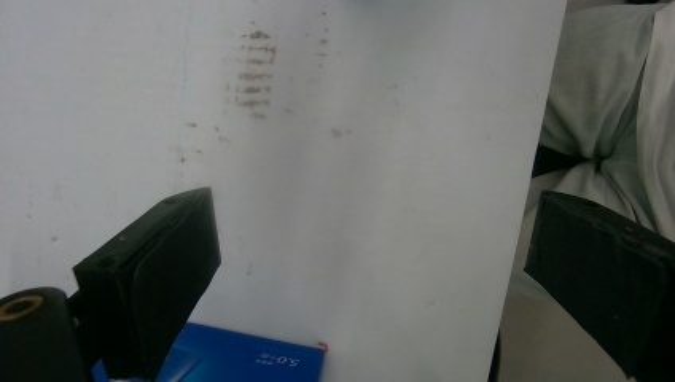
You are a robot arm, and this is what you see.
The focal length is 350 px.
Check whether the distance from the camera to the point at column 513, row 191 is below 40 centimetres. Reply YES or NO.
YES
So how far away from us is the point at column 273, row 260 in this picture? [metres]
The point at column 273, row 260 sits about 0.302 metres away.
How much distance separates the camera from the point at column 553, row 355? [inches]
Close to 36.4 inches.
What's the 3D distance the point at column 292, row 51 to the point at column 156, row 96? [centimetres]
It comes to 12.4 centimetres.
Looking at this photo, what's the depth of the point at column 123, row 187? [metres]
It's 0.307 metres away.
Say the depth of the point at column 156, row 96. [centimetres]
It's about 29.8 centimetres away.
